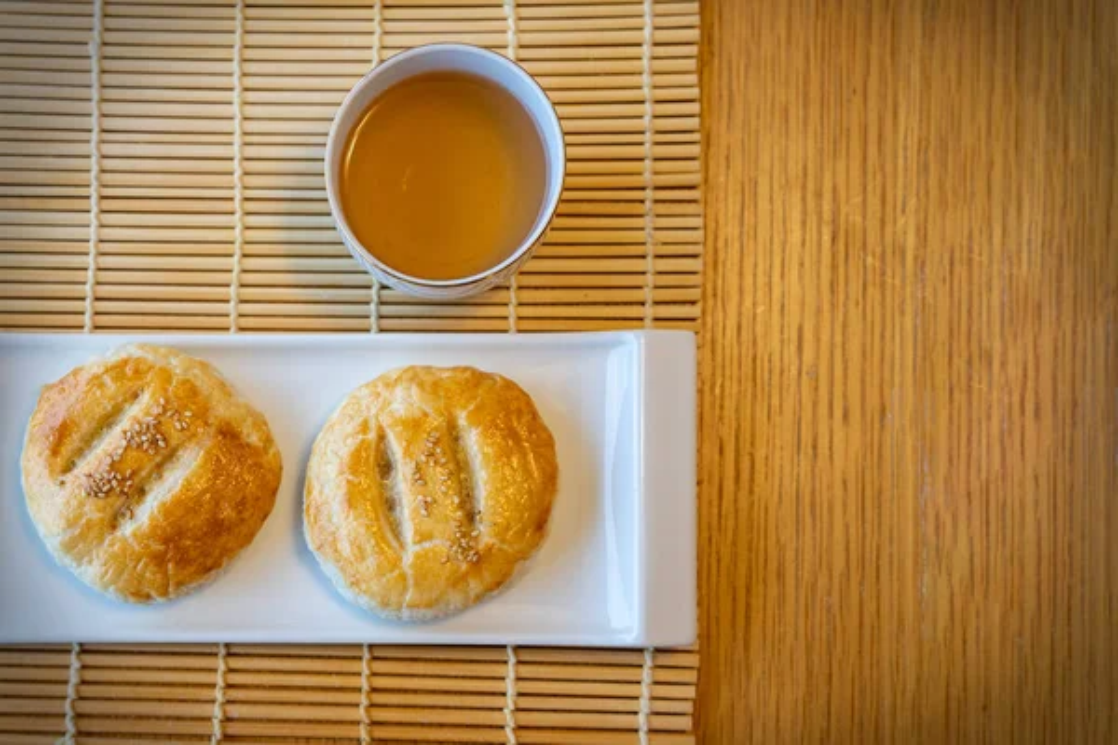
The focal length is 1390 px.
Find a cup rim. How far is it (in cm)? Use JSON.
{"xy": [546, 203], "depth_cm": 38.6}
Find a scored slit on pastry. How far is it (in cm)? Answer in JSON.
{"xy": [390, 485], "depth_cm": 39.5}
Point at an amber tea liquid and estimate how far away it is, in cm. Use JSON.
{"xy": [442, 176], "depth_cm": 38.8}
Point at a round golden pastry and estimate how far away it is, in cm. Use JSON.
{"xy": [148, 472], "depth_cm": 39.0}
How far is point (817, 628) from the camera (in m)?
0.418
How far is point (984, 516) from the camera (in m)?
0.421
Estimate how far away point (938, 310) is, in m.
0.426
